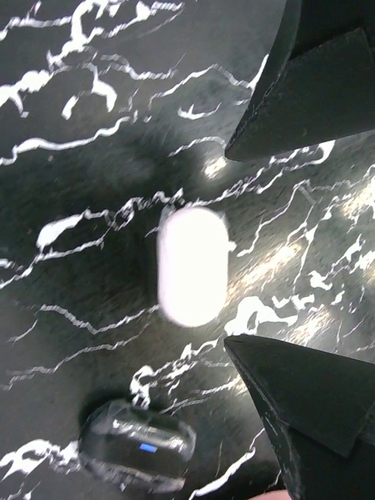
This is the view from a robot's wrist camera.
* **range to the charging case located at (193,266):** 0.168 m.
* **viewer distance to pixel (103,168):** 0.167 m.
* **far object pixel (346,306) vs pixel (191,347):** Pixel (346,306).
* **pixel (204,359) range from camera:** 0.197 m.
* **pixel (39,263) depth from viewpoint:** 0.160 m.
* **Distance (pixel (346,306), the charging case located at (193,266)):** 0.141 m.
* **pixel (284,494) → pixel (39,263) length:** 0.224 m.
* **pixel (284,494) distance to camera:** 0.210 m.
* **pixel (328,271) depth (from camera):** 0.226 m.
